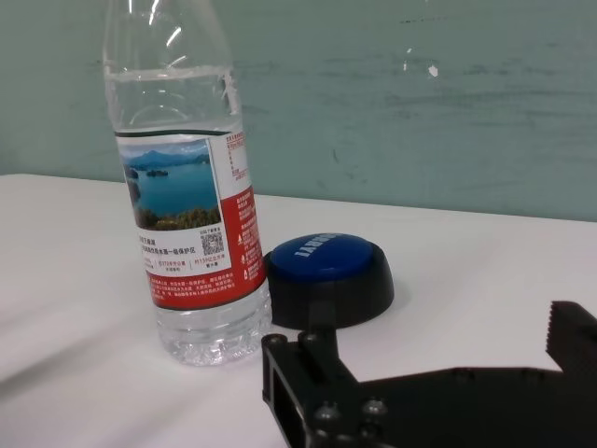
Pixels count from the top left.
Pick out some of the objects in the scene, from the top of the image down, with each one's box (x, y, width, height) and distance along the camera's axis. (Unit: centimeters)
- clear plastic water bottle: [104, 0, 167, 366], 25.8 cm
- blue push button: [271, 233, 102, 50], 33.7 cm

